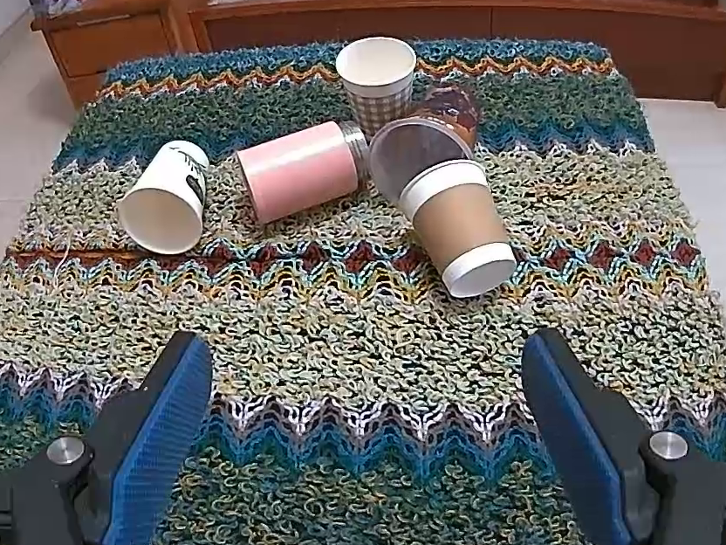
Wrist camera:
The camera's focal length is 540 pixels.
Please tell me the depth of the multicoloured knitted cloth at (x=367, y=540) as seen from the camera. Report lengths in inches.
10.9 inches
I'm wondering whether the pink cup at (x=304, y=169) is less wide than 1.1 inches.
no
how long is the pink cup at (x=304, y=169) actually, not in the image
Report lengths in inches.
4.0 inches
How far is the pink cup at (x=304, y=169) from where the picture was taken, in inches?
16.9 inches
